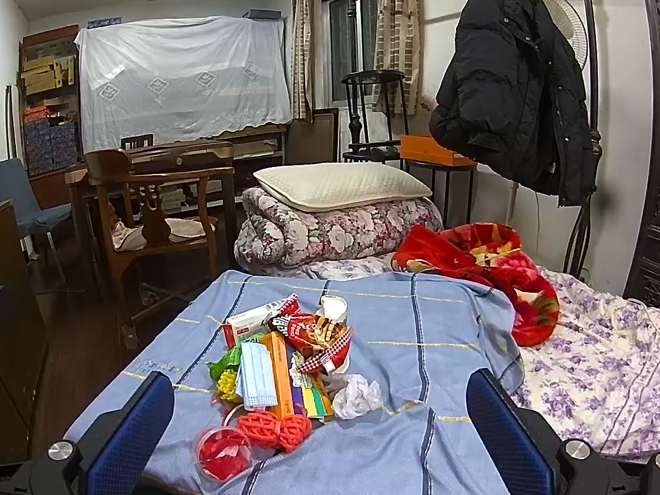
Operator: If the arm carries something sideways from the blue face mask to the crumpled white tissue, which direction does it move across the picture, left or right?
Robot: Right
Operator: From which side of the photo should a sideways-moving cover start so that the crumpled white tissue stays visible longer than the blue face mask, right or left?
Robot: Left
